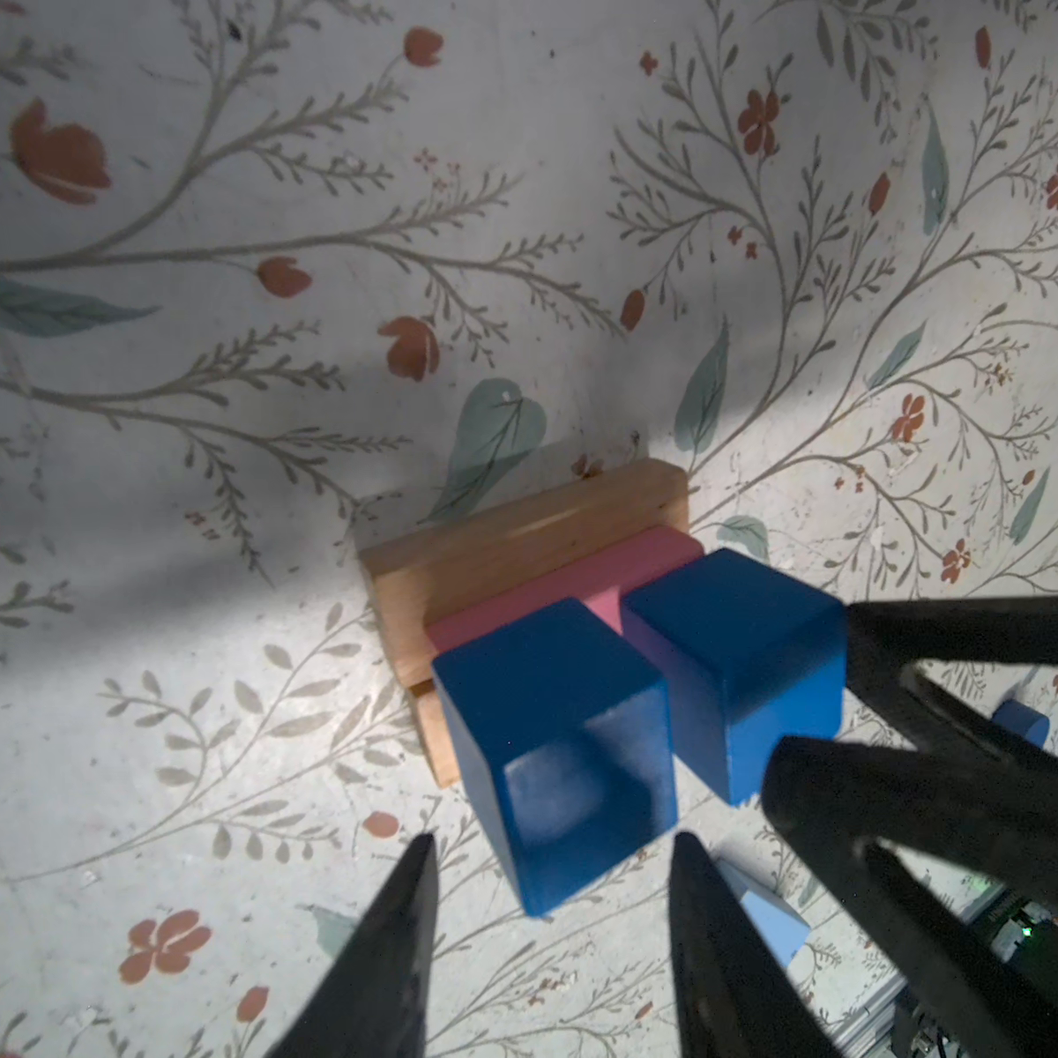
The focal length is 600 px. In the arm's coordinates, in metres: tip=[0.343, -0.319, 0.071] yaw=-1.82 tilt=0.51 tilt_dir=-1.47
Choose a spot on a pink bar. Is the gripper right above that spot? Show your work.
Pink bar: at (630, 563)
Where the gripper would land: (547, 873)
Offset right in the picture: about 0.035 m
Offset up in the picture: about 0.033 m
Picture right, in the arm's axes = (cos(yaw), sin(yaw)) = (cos(-1.82), sin(-1.82)) = (-0.247, -0.969)
Picture up, in the arm's axes = (-sin(yaw), cos(yaw)) = (0.969, -0.247)
Move = offset right * picture right + offset up * picture up = 0.035 * (-0.247, -0.969) + 0.033 * (0.969, -0.247) = (0.023, -0.042) m
Target = tip + move = (0.343, -0.319) + (0.023, -0.042) = (0.366, -0.361) m
Length of the move = sqrt(0.023^2 + (-0.042)^2) = 0.048 m
Lined up (within 0.02 m)? 0.048 >= 0.02, so no
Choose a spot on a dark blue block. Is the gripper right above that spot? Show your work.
Dark blue block: at (554, 696)
Where the gripper would land: (547, 873)
Offset right in the picture: about 0.003 m
Offset up in the picture: about 0.026 m
Picture right, in the arm's axes = (cos(yaw), sin(yaw)) = (cos(-1.82), sin(-1.82)) = (-0.247, -0.969)
Picture up, in the arm's axes = (-sin(yaw), cos(yaw)) = (0.969, -0.247)
Move = offset right * picture right + offset up * picture up = 0.003 * (-0.247, -0.969) + 0.026 * (0.969, -0.247) = (0.024, -0.009) m
Target = tip + move = (0.343, -0.319) + (0.024, -0.009) = (0.367, -0.328) m
Length of the move = sqrt(0.024^2 + (-0.009)^2) = 0.026 m
Lined up (within 0.02 m)? 0.026 >= 0.02, so no
